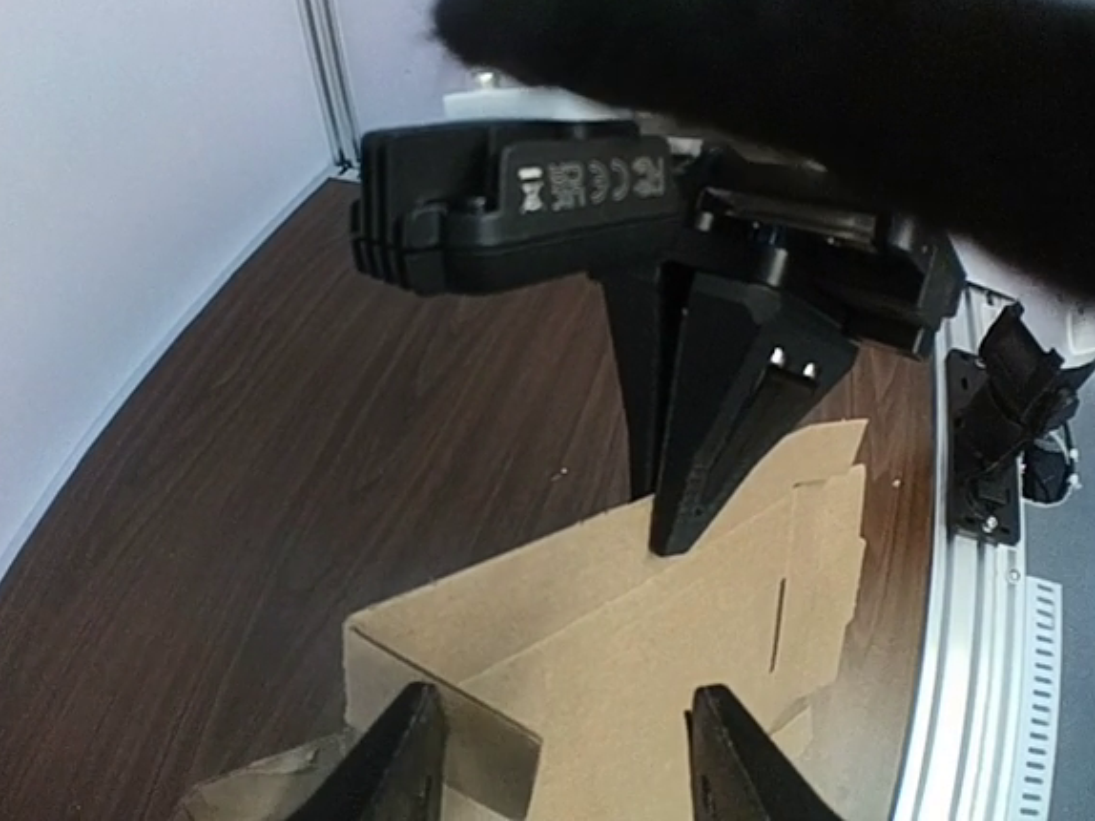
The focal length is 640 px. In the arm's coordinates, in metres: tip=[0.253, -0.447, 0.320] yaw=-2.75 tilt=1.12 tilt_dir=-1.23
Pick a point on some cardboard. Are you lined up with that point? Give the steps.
Cardboard: pixel (567, 650)
Spot straight below the gripper: (511, 798)
Offset right in the image ≈ 0.005 m
Offset up in the image ≈ 0.024 m
Image right, in the arm's axes = (cos(yaw), sin(yaw)) = (cos(-2.75), sin(-2.75)) = (-0.924, -0.382)
Image up, in the arm's axes = (-sin(yaw), cos(yaw)) = (0.382, -0.924)
Move = offset right · image right + offset up · image up = 0.005 · (-0.924, -0.382) + 0.024 · (0.382, -0.924) = (0.005, -0.024) m
Goal = tip + move = (0.253, -0.447) + (0.005, -0.024) = (0.258, -0.471) m
Distance to move = √(0.005² + (-0.024)²) = 0.025 m
Lined up (within 0.02 m)? 0.025 ≥ 0.02, so no
